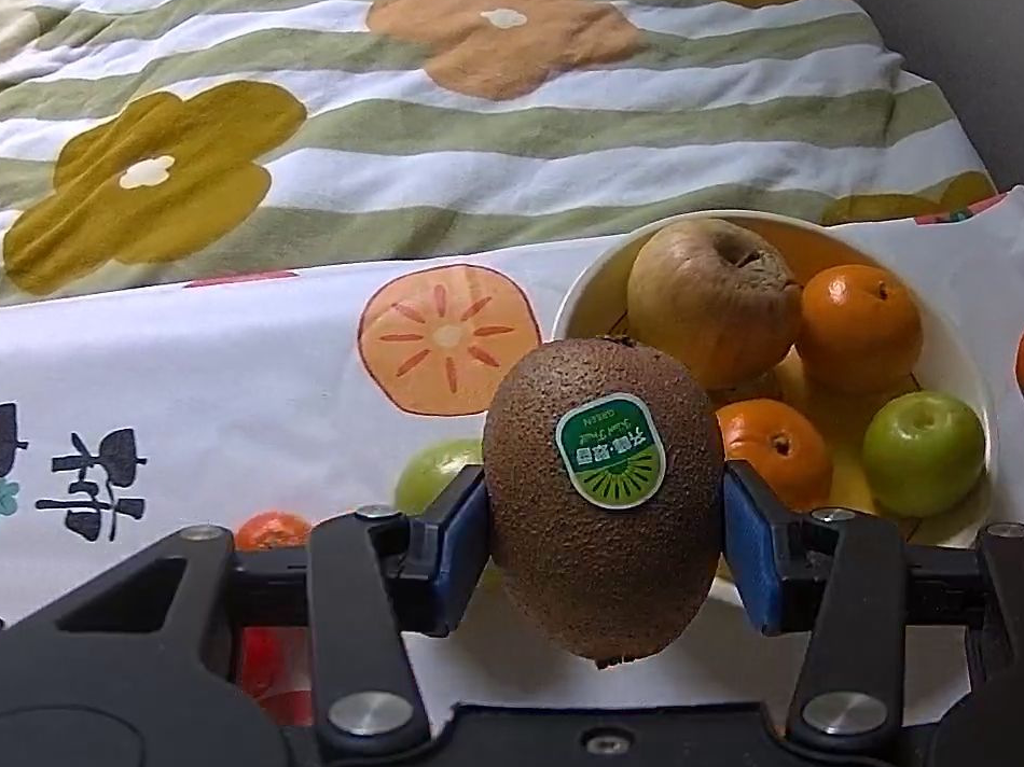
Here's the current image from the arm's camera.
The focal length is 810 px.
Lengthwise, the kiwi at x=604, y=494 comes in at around 6.1cm.
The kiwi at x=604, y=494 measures 4.0cm across.
